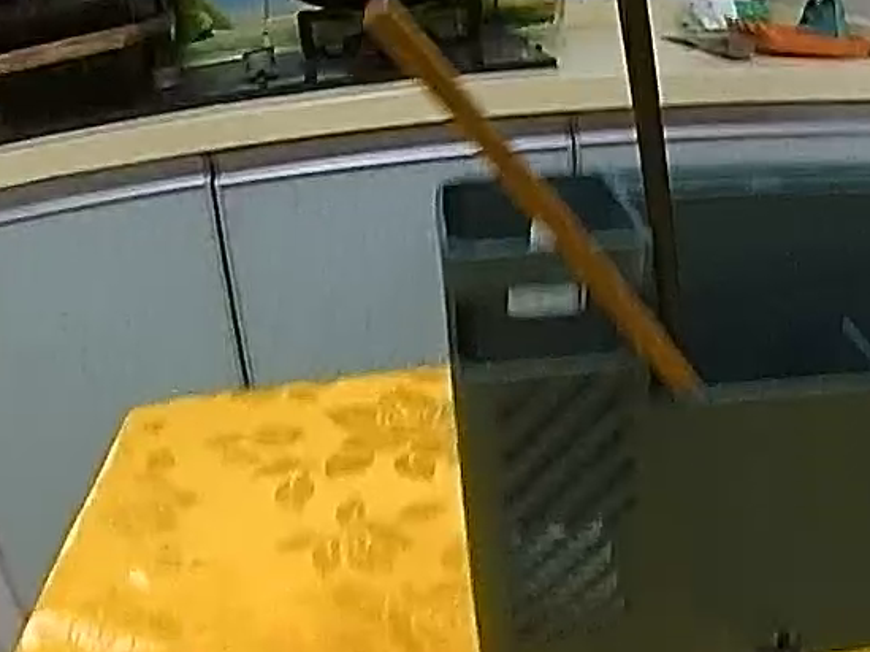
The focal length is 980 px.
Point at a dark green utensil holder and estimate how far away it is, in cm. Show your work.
Position in the image: (853, 484)
Edges: (747, 170), (785, 632)
Apparent span = sqrt((785 - 747)^2 + (632 - 170)^2) = 464 px
Real span ≈ 15.8 cm
Distance = focal length * real span / apparent span = 980 * 15.8 / 464 = 33.4 cm
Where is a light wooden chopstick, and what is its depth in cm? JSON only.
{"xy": [385, 19], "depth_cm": 18.5}
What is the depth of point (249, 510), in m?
0.45
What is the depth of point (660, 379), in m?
0.29
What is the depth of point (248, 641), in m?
0.37
